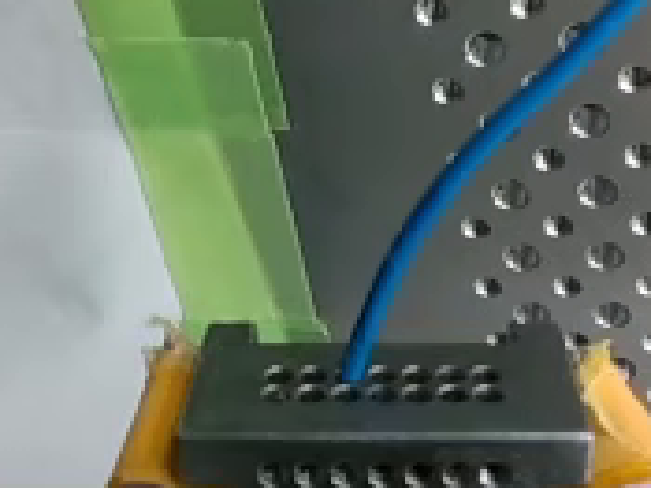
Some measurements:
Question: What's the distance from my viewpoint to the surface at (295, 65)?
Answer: 25.3cm

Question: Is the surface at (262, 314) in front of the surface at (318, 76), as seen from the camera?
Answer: No

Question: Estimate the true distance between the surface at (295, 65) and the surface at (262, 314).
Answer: 8.7cm

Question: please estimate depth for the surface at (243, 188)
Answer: 28.3cm

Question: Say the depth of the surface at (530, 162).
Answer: 25.5cm

